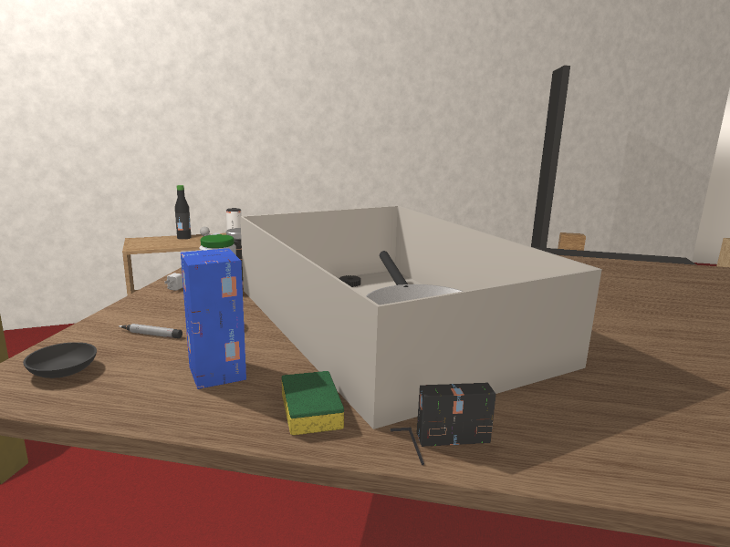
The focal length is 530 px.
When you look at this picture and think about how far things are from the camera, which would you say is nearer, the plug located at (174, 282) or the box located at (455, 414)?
box

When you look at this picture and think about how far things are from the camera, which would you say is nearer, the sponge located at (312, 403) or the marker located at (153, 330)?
sponge

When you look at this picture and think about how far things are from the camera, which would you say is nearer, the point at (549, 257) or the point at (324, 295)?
point at (324, 295)

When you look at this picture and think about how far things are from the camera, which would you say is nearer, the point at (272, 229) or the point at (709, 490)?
point at (709, 490)

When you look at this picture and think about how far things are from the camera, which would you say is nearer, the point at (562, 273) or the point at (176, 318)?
point at (562, 273)

